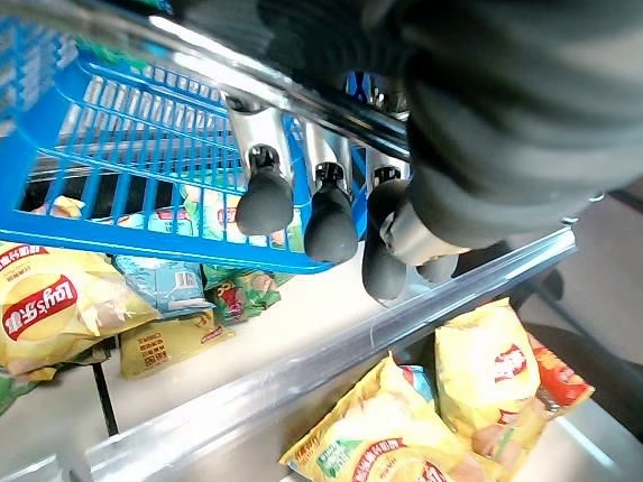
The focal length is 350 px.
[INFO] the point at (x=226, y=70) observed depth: 3 inches.
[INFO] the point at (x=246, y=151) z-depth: 5 inches.
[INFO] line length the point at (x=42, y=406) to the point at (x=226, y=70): 27 inches.
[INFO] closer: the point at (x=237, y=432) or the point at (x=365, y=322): The point at (x=237, y=432).
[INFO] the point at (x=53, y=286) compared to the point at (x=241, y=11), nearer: The point at (x=241, y=11).
